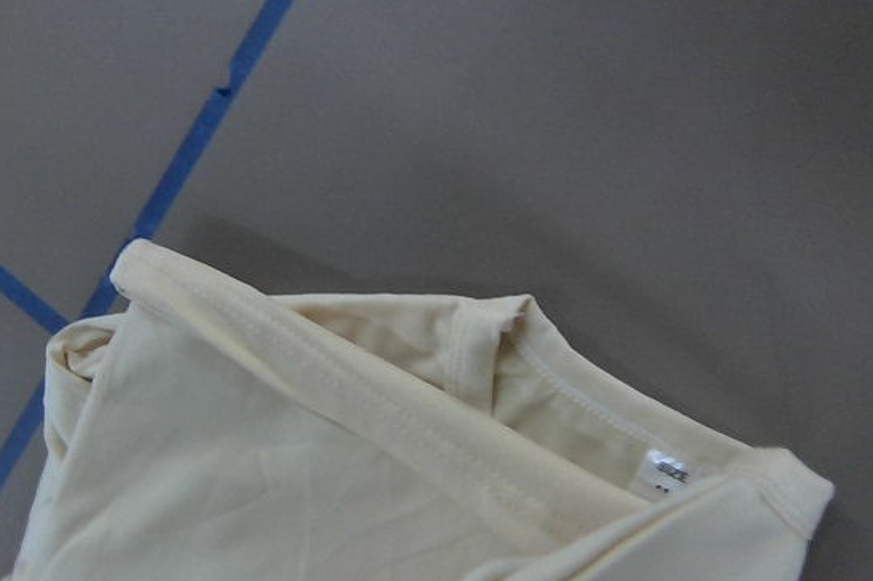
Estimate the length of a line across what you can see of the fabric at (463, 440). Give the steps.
Actual size ≈ 27.1 cm
Opposite edges: (46, 440), (738, 440)
Size in the image = 738 - 46 = 692 px
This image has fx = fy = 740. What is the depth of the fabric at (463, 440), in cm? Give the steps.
Distance from the camera = focal length · actual size / size in the image = 740 · 27.1 / 692 = 29.0 cm
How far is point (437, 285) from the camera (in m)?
0.28
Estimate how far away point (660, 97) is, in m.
0.26
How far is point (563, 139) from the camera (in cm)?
26.6
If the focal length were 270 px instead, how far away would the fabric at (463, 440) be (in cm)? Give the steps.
Distance from the camera = focal length · actual size / size in the image = 270 · 27.1 / 692 = 10.6 cm
